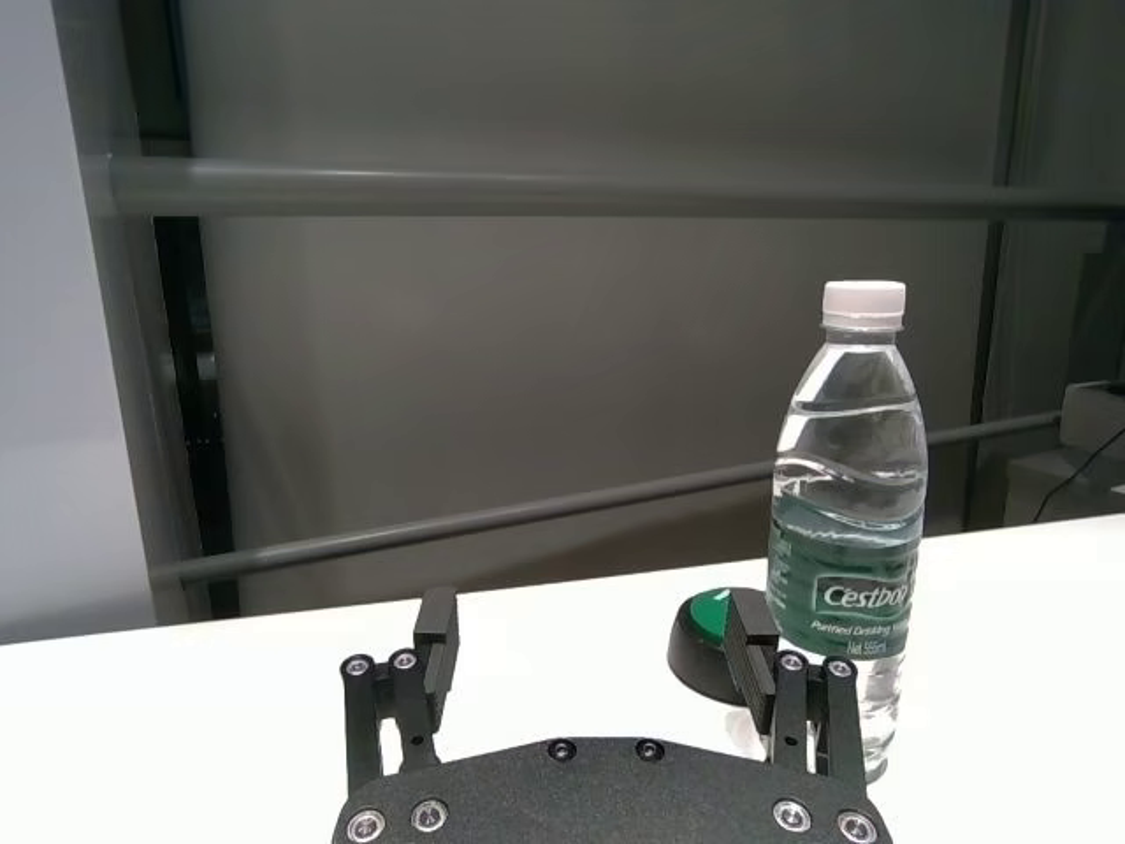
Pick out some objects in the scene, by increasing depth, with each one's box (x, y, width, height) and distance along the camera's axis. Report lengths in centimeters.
clear plastic water bottle: [766, 281, 162, 500]; 27.5 cm
green push button: [689, 587, 40, 58]; 39.1 cm
gray box: [1004, 448, 121, 78]; 91.6 cm
gray box: [1060, 382, 65, 79]; 103.0 cm

